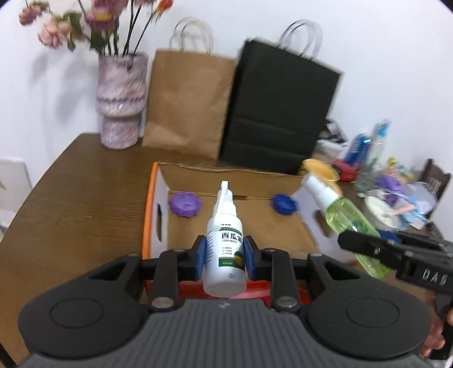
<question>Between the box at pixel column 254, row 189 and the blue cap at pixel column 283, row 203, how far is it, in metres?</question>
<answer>Around 0.07 metres.</answer>
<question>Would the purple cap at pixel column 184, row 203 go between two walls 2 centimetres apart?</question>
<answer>Nope.</answer>
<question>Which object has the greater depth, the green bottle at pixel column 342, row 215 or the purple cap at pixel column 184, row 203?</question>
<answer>The purple cap.</answer>
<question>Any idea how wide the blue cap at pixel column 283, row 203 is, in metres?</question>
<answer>Around 0.06 metres.</answer>
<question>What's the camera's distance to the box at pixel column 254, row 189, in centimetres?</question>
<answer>Around 44 centimetres.</answer>
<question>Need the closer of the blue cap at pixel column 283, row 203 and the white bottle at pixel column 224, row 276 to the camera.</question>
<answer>The white bottle.</answer>
